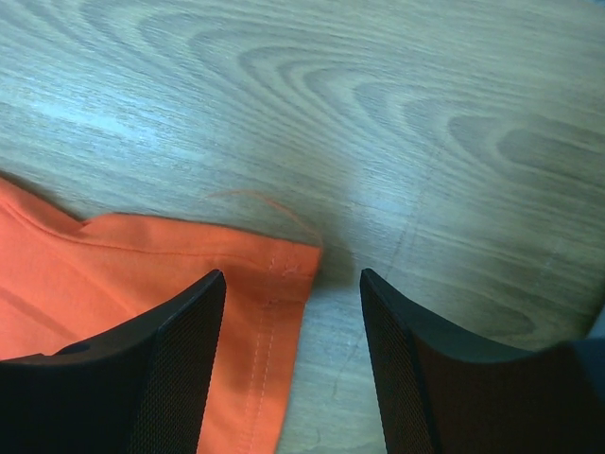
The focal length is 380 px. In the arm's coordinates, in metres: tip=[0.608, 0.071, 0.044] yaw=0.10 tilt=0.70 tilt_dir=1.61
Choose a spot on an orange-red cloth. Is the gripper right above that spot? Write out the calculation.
Orange-red cloth: pixel (77, 278)
Going straight down, the gripper lands at: (290, 268)
Error right in the picture ≈ -0.093 m
Error up in the picture ≈ -0.003 m
Picture right, in the arm's axes = (cos(yaw), sin(yaw)) = (cos(0.10), sin(0.10)) = (0.995, 0.100)
Picture up, in the arm's axes = (-sin(yaw), cos(yaw)) = (-0.100, 0.995)
Move = error right × picture right + error up × picture up = -0.093 × (0.995, 0.100) + (-0.003) × (-0.100, 0.995) = (-0.092, -0.012) m
New position = tip + move = (0.608, 0.071) + (-0.092, -0.012) = (0.516, 0.059) m
Distance to move = √((-0.092)² + (-0.012)²) = 0.093 m
Lined up (within 0.02 m)? 0.093 ≥ 0.02, so no
